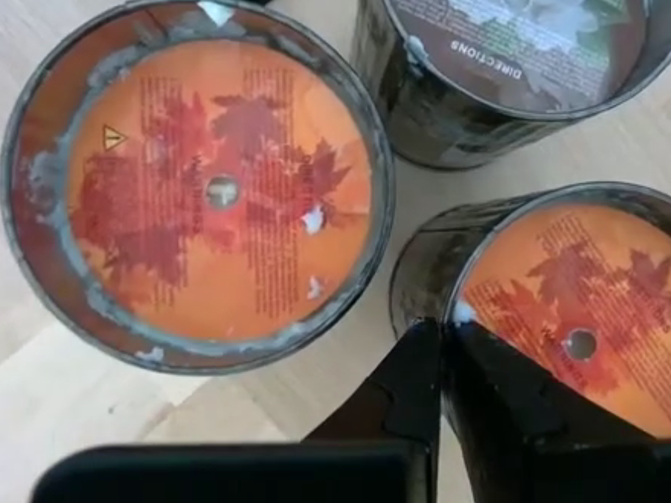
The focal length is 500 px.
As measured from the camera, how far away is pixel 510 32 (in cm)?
10.9

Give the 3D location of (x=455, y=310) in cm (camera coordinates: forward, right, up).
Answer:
(10.4, 2.6, -1.3)

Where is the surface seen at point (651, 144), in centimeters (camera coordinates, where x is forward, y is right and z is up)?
(18.5, 12.8, 4.4)

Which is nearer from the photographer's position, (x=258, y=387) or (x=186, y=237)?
(x=186, y=237)

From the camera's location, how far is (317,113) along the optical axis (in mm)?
114

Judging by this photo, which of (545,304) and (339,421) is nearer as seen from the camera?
(339,421)

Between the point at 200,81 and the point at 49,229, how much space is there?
1.75 inches

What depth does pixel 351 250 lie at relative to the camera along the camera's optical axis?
115 millimetres

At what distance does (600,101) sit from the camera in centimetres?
10.4

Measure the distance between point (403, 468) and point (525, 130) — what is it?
9.5cm

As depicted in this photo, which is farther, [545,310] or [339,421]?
[545,310]

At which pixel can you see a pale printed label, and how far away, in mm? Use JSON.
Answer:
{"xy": [525, 44], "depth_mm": 109}

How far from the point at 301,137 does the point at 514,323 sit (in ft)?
0.225

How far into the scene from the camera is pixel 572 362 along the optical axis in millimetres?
119

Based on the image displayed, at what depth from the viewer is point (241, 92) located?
0.377 feet

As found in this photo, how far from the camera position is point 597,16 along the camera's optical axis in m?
0.109

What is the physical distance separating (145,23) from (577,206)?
106 millimetres

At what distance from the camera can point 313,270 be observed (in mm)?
116
